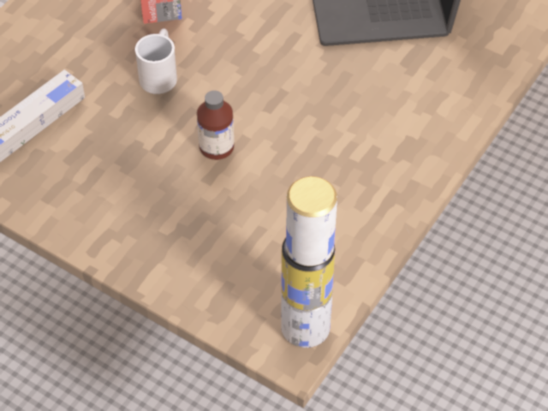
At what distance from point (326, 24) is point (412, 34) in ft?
0.503

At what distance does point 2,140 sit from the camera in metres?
2.137

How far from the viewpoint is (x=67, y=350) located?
264.2 centimetres

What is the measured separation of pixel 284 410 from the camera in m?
2.563

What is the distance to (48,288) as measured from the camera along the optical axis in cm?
272.9

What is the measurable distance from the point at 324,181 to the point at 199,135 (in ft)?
1.570

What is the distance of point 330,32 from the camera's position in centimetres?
231.7

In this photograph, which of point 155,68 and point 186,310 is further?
point 155,68

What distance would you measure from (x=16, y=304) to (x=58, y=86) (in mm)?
667

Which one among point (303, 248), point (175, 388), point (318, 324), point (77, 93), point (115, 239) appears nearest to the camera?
point (303, 248)

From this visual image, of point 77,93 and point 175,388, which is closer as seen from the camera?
point 77,93

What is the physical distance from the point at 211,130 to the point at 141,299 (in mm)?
300

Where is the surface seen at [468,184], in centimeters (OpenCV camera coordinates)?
(43.2, -4.7, 289.0)

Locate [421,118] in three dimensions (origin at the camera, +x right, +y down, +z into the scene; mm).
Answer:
(251, -148, 2217)

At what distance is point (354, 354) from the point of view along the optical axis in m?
2.637

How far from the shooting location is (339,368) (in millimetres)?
2618

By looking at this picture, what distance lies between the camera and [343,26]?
2327mm
